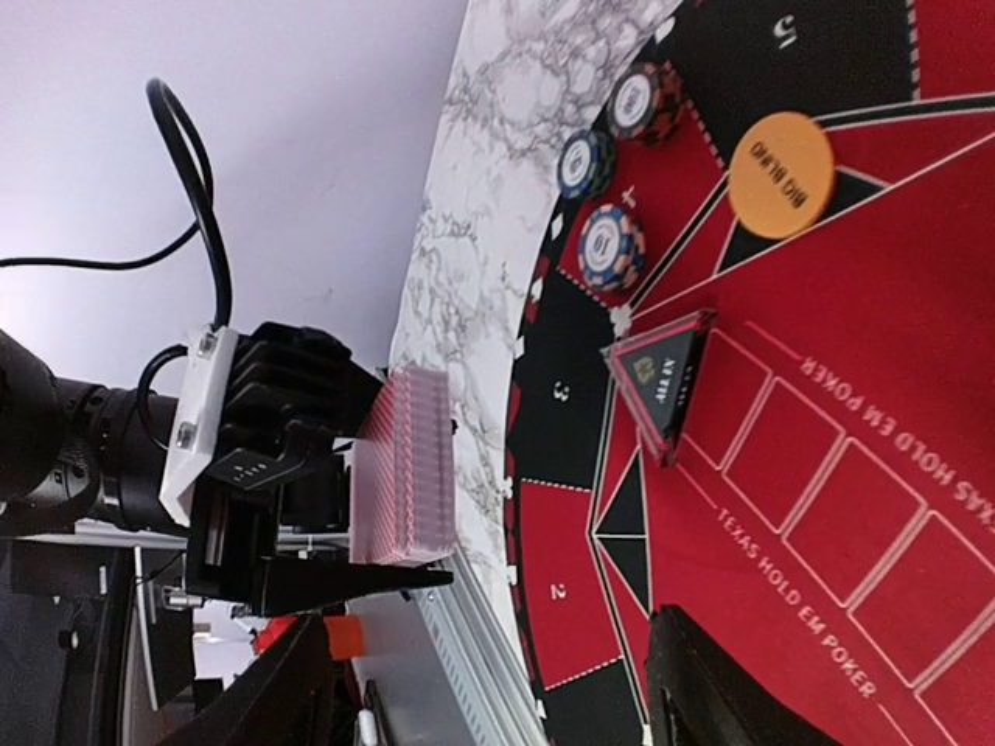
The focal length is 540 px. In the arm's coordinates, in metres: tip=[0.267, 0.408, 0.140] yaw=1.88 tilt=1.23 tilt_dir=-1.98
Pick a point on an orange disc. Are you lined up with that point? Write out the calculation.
Orange disc: pixel (782, 170)
Spot straight below the gripper: (829, 555)
Gap right in the picture ≈ 0.006 m, ignoring height (the point only appears left of the landing spot because of the viewpoint)
Gap up in the picture ≈ 0.136 m
Picture right, in the arm's axes = (cos(yaw), sin(yaw)) = (cos(1.88), sin(1.88)) = (-0.304, 0.953)
Picture up, in the arm's axes = (-sin(yaw), cos(yaw)) = (-0.953, -0.304)
Move = gap right × picture right + gap up × picture up = 0.006 × (-0.304, 0.953) + 0.136 × (-0.953, -0.304) = (-0.131, -0.036) m
Goal = tip + move = (0.267, 0.408) + (-0.131, -0.036) = (0.136, 0.372) m
Length of the move = √((-0.131)² + (-0.036)²) = 0.136 m
Lined up (within 0.02 m)? 0.136 ≥ 0.02, so no
